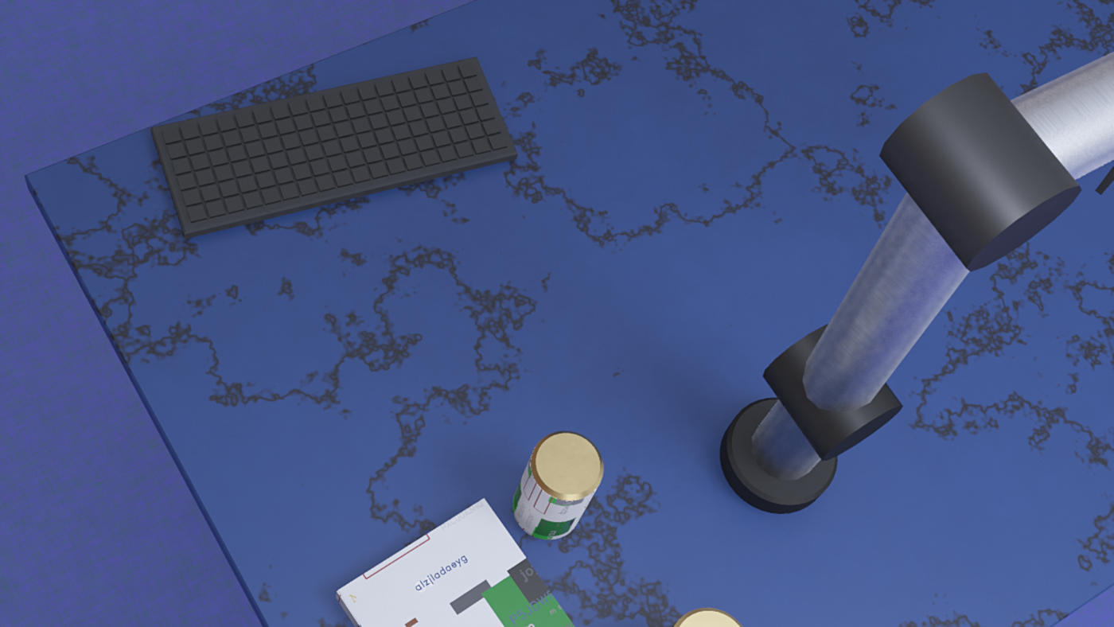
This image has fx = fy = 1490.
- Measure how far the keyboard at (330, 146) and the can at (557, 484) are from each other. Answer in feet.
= 1.5
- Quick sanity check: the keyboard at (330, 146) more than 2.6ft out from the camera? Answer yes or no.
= Yes.
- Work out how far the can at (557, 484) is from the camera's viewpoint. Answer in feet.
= 4.3
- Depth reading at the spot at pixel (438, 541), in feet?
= 4.5
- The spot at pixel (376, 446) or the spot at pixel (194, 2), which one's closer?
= spot at pixel (376, 446)
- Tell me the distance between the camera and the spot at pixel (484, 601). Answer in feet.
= 4.5
